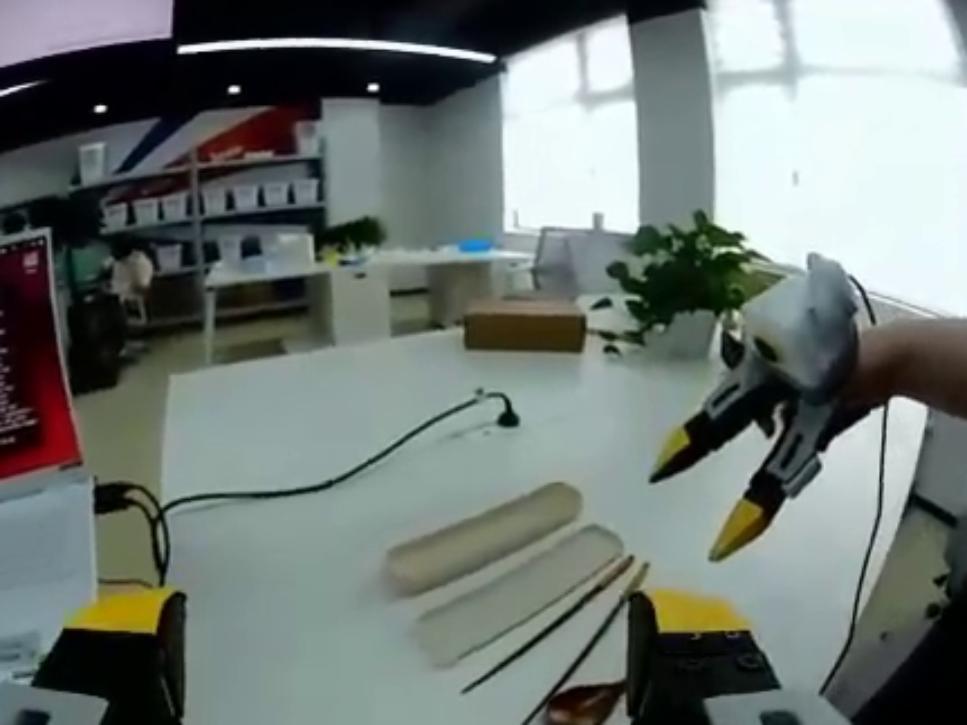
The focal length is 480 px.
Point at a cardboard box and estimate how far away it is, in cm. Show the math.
Pixel: (496, 324)
Edge pixels: (465, 325), (586, 325)
Span in pixels = 586 - 465 = 121 px
True span: about 29.9 cm
Distance = focal length * true span / span in pixels = 480 * 29.9 / 121 = 118.6 cm
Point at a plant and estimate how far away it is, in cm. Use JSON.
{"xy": [696, 268], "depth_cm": 99.9}
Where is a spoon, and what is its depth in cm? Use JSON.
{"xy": [577, 710], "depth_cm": 26.8}
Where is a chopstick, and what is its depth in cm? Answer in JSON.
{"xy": [615, 571], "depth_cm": 42.7}
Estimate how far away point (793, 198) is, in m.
1.829
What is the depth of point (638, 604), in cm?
9.8
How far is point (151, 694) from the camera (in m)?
0.060
